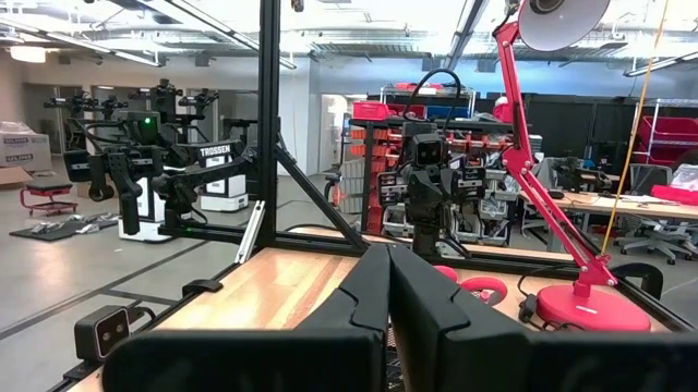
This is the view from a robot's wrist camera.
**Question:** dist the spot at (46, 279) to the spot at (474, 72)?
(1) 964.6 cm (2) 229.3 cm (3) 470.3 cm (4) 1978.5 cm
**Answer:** (3) 470.3 cm

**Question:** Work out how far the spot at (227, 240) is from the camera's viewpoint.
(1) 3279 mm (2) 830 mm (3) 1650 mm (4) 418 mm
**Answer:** (2) 830 mm

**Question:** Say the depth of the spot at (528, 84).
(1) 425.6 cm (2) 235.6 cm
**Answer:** (1) 425.6 cm

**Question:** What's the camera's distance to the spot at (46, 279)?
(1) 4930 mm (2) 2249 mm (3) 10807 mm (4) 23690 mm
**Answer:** (2) 2249 mm

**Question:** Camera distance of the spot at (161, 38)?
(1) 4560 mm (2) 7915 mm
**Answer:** (1) 4560 mm

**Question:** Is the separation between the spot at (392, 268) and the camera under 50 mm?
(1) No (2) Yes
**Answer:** (1) No

